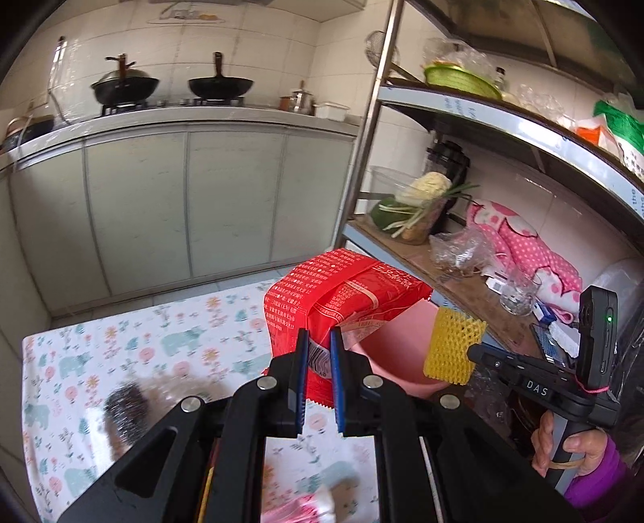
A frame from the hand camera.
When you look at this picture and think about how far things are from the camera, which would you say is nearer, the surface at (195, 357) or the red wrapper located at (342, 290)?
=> The red wrapper located at (342, 290).
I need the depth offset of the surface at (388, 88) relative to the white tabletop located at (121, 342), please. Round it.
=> Approximately 20 centimeters.
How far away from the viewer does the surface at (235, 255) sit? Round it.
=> Approximately 109 centimeters.
